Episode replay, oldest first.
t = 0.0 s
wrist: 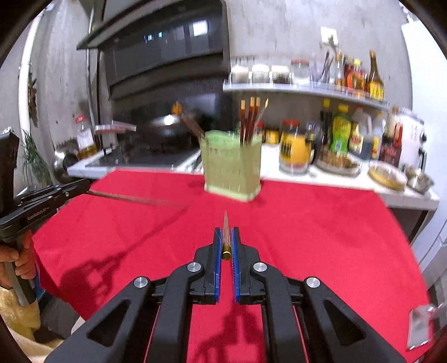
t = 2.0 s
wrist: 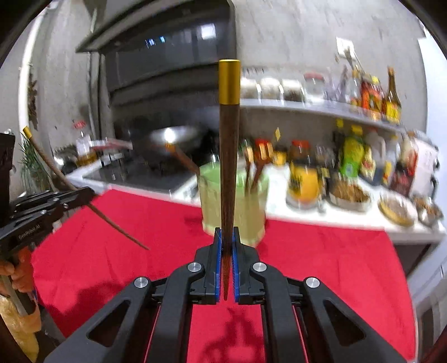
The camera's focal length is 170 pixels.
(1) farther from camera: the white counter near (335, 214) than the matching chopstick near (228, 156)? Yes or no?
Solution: yes
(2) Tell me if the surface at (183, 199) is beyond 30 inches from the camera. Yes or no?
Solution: no
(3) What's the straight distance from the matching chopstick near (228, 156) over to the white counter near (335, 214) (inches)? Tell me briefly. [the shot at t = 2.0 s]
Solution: About 19.4 inches, straight-line.
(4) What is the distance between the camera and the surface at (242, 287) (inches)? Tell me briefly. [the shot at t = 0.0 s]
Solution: 2.6 inches or so.
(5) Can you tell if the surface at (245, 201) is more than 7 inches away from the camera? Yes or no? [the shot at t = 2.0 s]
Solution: yes
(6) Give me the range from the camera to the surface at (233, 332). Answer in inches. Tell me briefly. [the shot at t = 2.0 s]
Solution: Looks like 7.6 inches.
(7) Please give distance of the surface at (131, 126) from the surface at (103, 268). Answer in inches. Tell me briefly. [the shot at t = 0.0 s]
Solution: Best guess: 22.7 inches.
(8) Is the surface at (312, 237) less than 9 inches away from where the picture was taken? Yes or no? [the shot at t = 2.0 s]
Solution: no
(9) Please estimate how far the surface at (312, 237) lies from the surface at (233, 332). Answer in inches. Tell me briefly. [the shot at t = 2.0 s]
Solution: Somewhere around 10.8 inches.
